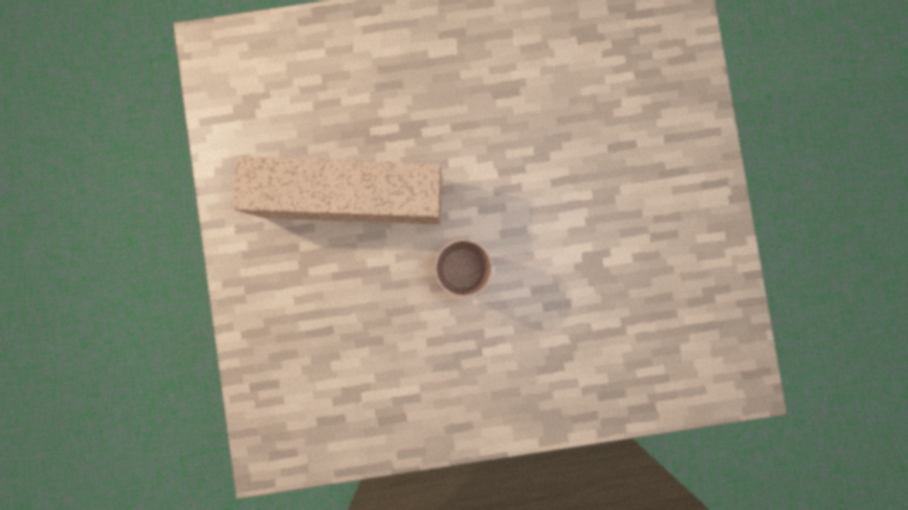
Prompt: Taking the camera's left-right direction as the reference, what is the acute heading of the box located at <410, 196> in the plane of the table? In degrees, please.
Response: Approx. 2°.

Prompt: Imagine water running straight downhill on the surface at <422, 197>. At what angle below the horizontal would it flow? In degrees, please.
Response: Approx. 0°.

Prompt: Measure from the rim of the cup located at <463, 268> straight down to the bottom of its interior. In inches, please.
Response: Approx. 3 inches.

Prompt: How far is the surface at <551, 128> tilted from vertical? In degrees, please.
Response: Approx. 90°.

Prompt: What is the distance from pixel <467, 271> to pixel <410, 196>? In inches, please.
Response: Approx. 5 inches.

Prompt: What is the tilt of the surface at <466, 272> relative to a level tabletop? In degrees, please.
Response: Approx. 0°.

